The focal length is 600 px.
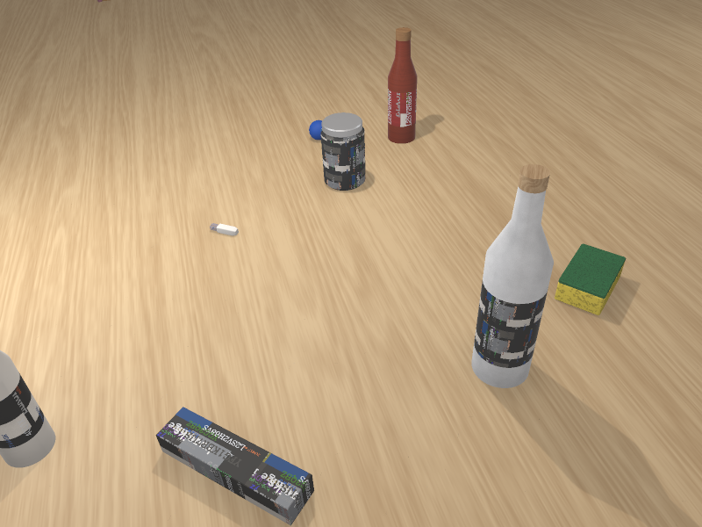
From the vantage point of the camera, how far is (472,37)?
1.784 m

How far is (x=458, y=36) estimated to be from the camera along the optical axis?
179.5 cm

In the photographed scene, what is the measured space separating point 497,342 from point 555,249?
0.332m

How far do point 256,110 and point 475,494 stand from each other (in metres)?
1.070

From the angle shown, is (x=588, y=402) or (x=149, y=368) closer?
(x=588, y=402)

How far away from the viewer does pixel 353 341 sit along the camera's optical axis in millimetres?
856

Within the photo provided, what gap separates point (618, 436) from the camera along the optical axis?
0.719 meters

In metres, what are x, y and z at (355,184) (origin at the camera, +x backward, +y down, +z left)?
(-1.154, -0.151, -0.009)

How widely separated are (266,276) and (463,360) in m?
0.347

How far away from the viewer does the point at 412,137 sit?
1300 millimetres

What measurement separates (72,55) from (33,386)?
131.8 cm

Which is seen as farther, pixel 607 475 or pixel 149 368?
pixel 149 368

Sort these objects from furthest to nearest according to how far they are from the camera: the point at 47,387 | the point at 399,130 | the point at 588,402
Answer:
1. the point at 399,130
2. the point at 47,387
3. the point at 588,402

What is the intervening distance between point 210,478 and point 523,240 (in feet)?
1.460

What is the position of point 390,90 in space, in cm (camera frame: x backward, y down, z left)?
(-123.7, -35.7, -8.0)

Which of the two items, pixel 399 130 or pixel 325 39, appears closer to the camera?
pixel 399 130

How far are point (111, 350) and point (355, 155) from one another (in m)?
0.541

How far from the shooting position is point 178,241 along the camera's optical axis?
3.465 ft

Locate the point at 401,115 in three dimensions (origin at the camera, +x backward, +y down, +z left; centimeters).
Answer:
(-125.6, -30.9, -10.5)

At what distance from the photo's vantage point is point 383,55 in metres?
1.697

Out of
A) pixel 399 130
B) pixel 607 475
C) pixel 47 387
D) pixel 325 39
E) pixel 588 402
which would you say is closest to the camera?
pixel 607 475

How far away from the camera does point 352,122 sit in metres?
1.102

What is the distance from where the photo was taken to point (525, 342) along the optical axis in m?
0.730
